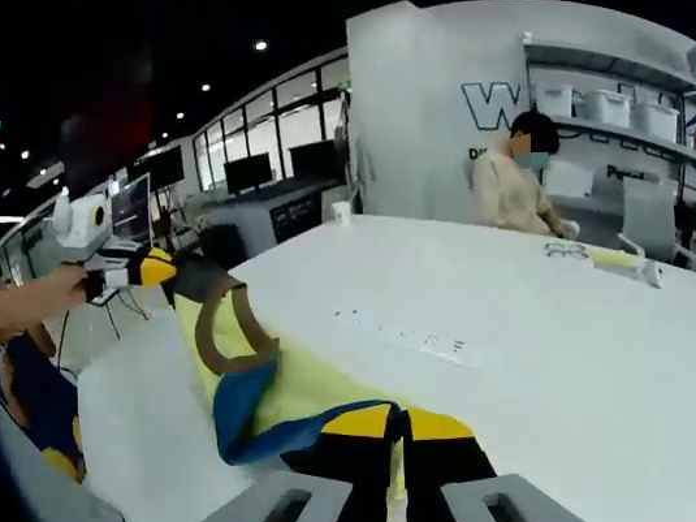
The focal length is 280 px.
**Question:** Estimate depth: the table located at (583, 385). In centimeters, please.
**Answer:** The depth is 24.0cm.

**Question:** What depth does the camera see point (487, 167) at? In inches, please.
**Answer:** Looks like 41.4in.

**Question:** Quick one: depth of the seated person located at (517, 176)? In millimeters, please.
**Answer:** That's 1064mm.

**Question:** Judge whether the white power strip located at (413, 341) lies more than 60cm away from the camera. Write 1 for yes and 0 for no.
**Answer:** 0

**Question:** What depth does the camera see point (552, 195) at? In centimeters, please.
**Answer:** Roughly 146.7cm.

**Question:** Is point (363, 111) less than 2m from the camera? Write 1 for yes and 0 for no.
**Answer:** 0

